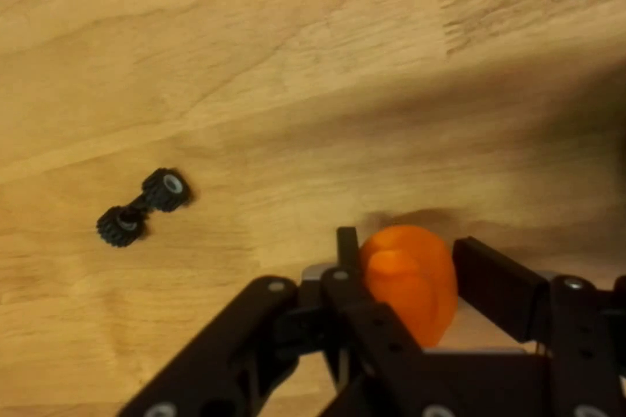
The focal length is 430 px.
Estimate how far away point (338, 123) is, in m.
0.19
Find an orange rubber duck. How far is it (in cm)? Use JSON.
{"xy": [406, 255], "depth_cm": 14.4}
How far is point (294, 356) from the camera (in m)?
0.12
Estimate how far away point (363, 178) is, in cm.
19.5
